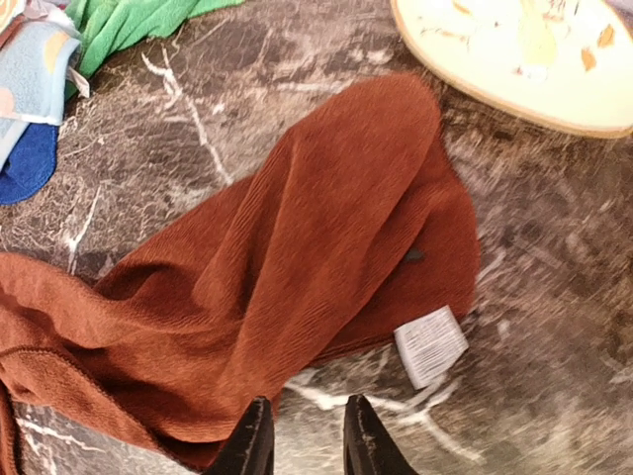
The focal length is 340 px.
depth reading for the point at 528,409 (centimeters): 13.2
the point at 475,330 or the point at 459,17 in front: point at 475,330
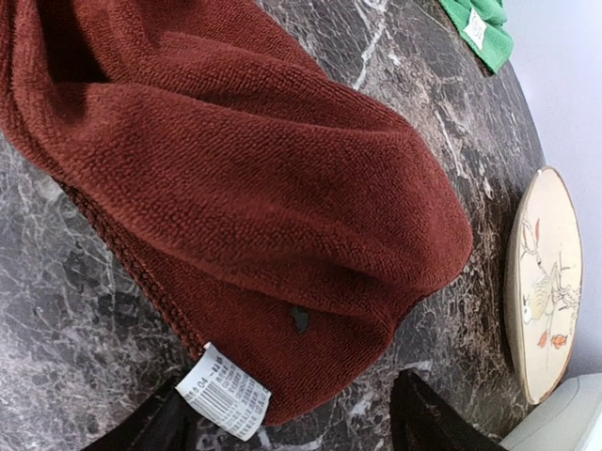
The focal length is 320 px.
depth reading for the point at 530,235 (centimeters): 20.7
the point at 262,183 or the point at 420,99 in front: point at 262,183
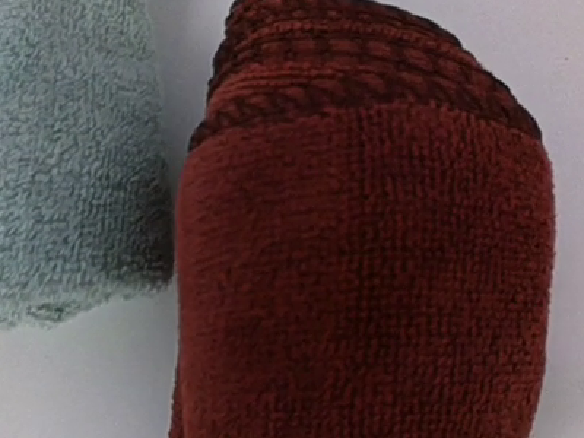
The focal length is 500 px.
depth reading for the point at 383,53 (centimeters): 6.8
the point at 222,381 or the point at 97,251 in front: point at 222,381
